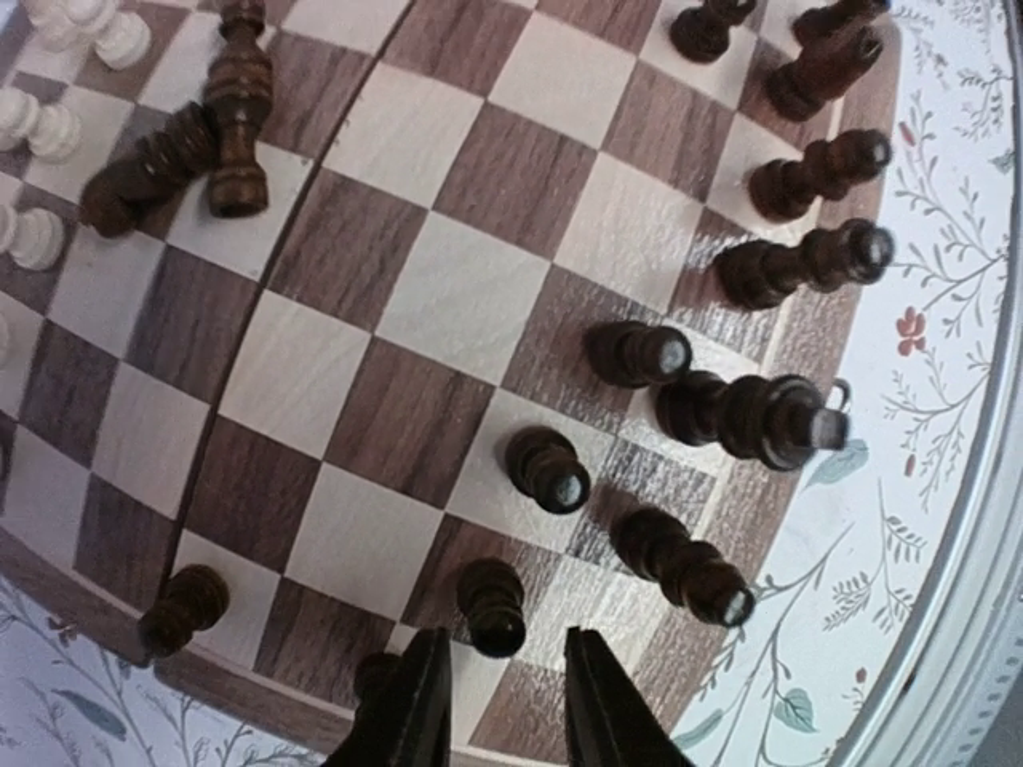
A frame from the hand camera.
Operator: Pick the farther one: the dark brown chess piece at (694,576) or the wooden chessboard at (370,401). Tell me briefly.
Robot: The wooden chessboard is deeper.
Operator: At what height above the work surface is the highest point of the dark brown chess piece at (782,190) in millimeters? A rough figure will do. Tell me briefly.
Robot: It reaches 66 mm.
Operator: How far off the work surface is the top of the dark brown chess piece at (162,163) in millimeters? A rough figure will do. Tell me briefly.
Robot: Its top is 42 mm up.
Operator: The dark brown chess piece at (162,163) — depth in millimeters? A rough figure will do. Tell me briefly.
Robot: Its depth is about 98 mm.
